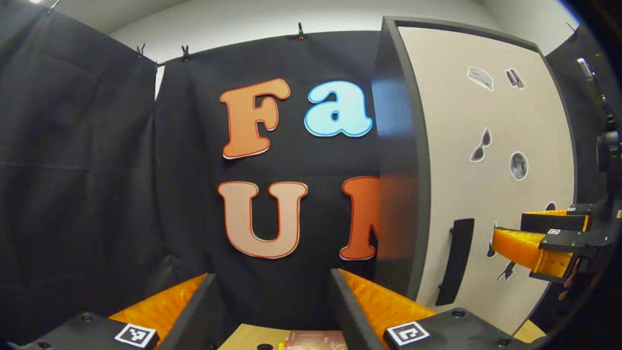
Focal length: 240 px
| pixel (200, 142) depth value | 0.80m |
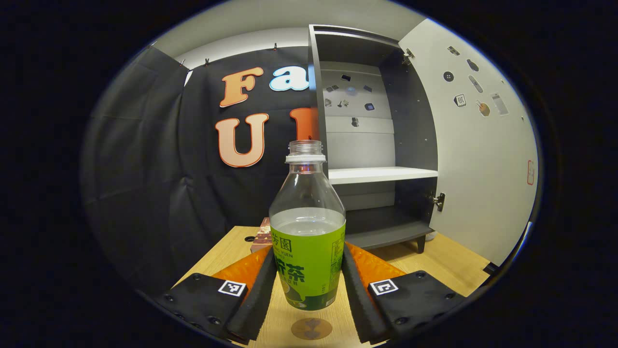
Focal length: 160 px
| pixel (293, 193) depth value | 0.11m |
